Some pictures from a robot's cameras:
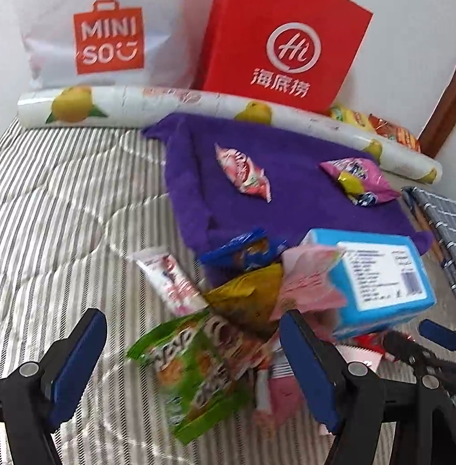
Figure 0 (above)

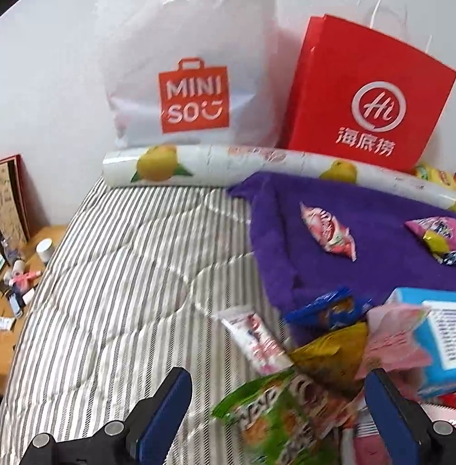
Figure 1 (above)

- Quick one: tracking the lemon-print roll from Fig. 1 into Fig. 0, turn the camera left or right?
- left
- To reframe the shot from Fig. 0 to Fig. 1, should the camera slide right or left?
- left
